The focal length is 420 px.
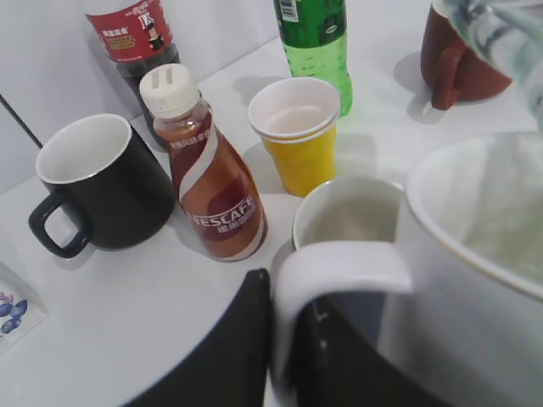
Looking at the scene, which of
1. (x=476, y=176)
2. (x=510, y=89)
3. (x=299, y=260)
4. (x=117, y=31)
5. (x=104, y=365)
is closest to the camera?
(x=299, y=260)

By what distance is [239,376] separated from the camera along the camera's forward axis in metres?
0.069

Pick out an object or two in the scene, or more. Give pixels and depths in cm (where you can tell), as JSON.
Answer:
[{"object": "yellow paper cup", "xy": [297, 131]}, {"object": "dark cola bottle", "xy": [131, 35], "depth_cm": 34.3}, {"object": "black mug", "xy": [94, 181], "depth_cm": 31.6}, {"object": "Nescafe bottle", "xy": [208, 170], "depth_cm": 27.2}, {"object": "green soda bottle", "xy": [314, 38], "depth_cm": 35.0}]

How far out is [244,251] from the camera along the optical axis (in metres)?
0.328

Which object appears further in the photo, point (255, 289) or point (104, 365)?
point (104, 365)

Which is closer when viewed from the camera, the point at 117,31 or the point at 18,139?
the point at 117,31

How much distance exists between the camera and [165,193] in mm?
375

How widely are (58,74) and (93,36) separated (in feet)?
0.170

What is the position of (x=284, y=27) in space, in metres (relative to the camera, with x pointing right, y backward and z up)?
(0.011, -0.352, 0.135)

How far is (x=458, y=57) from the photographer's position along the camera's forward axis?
1.164ft

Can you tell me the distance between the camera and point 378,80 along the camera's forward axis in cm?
45.7

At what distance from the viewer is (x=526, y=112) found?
1.260 ft

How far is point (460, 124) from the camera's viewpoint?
391mm

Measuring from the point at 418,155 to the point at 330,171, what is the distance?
8.4 cm

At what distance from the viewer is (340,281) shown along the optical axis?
0.293 feet

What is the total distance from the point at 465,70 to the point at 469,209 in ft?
0.983

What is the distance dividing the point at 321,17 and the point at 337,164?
0.420ft

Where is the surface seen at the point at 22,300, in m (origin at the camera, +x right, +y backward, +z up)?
(-0.188, -0.318, -0.085)
